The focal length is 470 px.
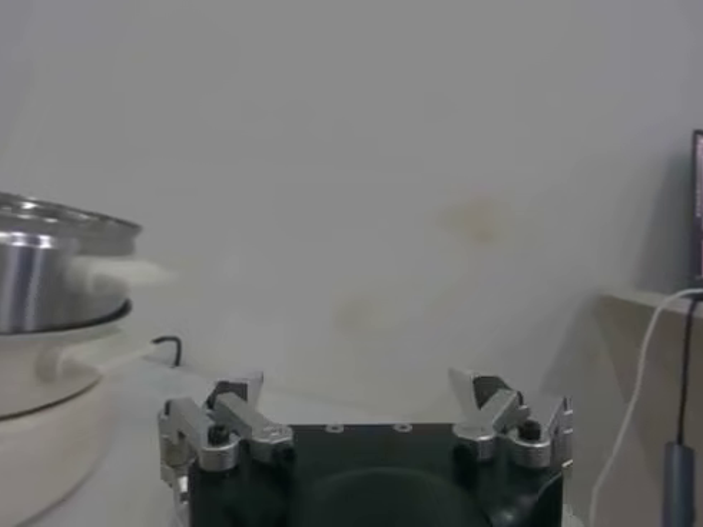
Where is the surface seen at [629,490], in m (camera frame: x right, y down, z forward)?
(0.373, 0.305, 0.634)

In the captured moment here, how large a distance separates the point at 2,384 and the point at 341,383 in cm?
50.4

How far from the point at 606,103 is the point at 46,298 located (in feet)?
2.51

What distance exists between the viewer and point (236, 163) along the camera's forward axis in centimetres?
71.6

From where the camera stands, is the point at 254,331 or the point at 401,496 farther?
the point at 254,331

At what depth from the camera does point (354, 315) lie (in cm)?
72.3

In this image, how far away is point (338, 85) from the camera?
703mm

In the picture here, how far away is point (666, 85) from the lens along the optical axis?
726 millimetres

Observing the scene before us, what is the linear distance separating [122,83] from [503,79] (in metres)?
0.58

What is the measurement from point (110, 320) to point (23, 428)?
0.306 ft

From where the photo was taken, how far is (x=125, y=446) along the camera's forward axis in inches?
18.21

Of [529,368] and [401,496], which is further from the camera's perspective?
[529,368]

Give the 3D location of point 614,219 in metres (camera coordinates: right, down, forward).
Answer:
(0.402, -0.066, 0.730)

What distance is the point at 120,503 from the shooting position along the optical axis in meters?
0.38

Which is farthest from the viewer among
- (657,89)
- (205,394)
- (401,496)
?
(657,89)

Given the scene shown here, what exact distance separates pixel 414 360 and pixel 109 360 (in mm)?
498

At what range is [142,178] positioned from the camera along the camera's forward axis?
73.0 cm

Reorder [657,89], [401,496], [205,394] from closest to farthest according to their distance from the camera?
[401,496], [205,394], [657,89]

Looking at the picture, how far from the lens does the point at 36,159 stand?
0.73 m

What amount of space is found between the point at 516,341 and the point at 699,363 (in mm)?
246

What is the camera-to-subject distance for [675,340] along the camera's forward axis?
560 millimetres

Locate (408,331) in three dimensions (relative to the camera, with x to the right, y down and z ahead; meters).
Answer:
(0.087, 0.104, 0.727)
